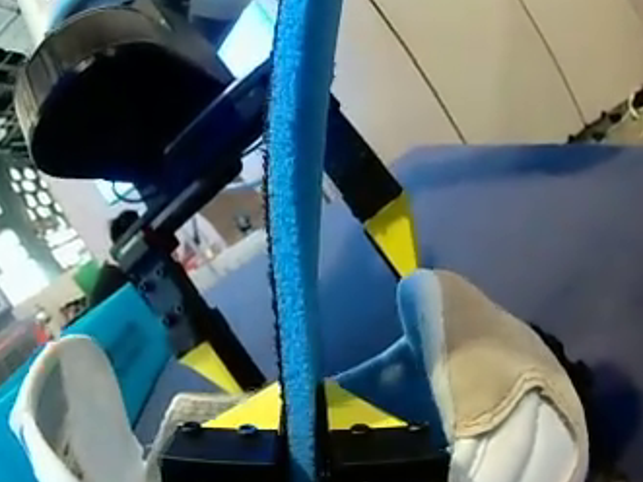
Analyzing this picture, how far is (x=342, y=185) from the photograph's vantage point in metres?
0.15

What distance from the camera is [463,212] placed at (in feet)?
1.49

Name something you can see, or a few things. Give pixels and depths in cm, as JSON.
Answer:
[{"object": "insole", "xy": [305, 102], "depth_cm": 6.9}]

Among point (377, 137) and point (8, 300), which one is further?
point (8, 300)

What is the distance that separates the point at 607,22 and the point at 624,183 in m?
2.61

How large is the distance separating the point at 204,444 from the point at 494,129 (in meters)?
2.36

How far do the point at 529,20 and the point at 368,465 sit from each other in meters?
2.56

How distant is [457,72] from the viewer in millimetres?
2016

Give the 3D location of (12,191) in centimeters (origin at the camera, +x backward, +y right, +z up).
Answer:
(-542.1, -515.1, 78.7)

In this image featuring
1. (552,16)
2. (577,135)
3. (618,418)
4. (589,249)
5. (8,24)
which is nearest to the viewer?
(618,418)

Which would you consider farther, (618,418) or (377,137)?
(377,137)

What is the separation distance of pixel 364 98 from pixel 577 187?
6.132 ft

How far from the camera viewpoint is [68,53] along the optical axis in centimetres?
10.2

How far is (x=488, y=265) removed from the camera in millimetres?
325

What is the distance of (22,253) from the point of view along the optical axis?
5285 millimetres

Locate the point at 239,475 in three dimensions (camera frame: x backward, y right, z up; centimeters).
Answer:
(-7.2, -1.6, -4.7)

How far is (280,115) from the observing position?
2.71 inches

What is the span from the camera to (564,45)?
195.1 centimetres
